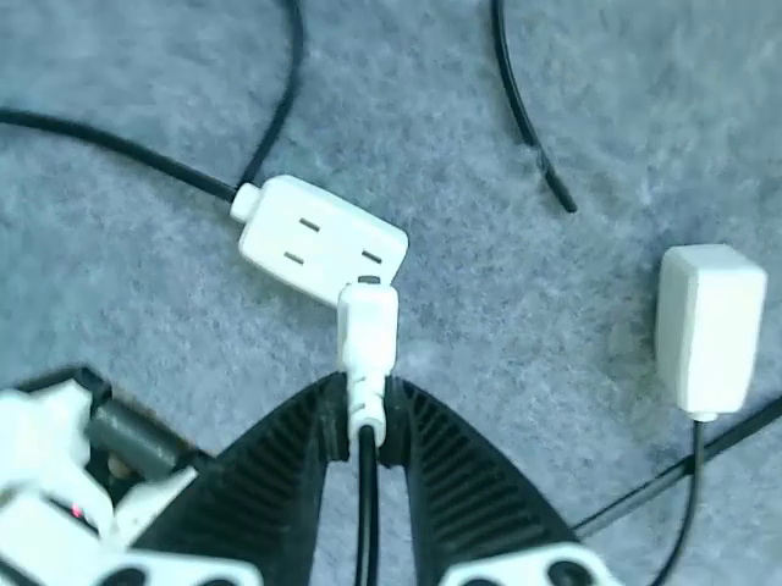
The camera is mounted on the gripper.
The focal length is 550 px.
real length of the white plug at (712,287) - 55 millimetres
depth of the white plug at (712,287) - 158 millimetres
